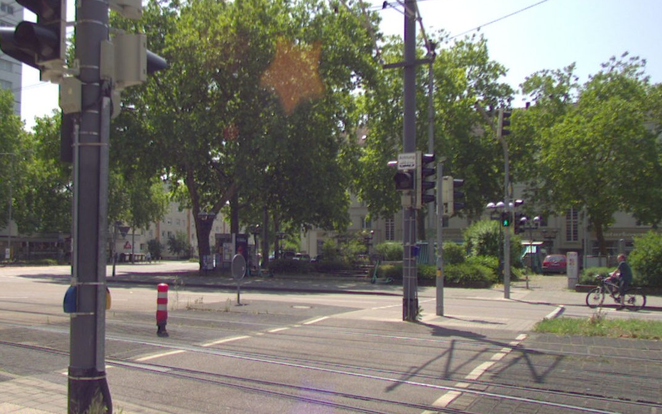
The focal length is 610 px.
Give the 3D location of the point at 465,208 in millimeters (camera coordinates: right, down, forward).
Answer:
(3046, 32, 14955)

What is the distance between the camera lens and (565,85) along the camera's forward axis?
197 feet

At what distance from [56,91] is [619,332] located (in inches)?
416

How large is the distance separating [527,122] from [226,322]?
49.5 m

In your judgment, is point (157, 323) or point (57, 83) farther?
point (157, 323)

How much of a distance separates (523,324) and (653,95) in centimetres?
4506

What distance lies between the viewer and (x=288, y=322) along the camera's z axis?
12633mm

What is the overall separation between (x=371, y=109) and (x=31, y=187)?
119 ft

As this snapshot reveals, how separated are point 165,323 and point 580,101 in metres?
51.2

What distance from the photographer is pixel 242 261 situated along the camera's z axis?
16.2 m

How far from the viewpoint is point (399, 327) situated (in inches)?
475

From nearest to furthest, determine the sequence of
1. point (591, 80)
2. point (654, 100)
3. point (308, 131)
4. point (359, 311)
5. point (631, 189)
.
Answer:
1. point (359, 311)
2. point (308, 131)
3. point (631, 189)
4. point (654, 100)
5. point (591, 80)

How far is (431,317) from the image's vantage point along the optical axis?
14.5m

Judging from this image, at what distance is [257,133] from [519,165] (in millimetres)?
30631

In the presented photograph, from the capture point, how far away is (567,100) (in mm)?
59068

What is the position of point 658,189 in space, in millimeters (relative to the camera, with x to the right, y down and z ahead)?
(22479, -1191, 47100)

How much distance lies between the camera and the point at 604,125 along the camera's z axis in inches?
1981

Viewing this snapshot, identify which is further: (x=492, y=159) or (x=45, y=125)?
(x=492, y=159)

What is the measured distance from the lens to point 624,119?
48.8 m

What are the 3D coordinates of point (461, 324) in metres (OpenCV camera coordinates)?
(2.54, 2.29, 12.74)

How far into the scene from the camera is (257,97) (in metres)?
32.4

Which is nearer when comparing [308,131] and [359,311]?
[359,311]

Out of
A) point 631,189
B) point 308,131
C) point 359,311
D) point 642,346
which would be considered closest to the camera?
point 642,346
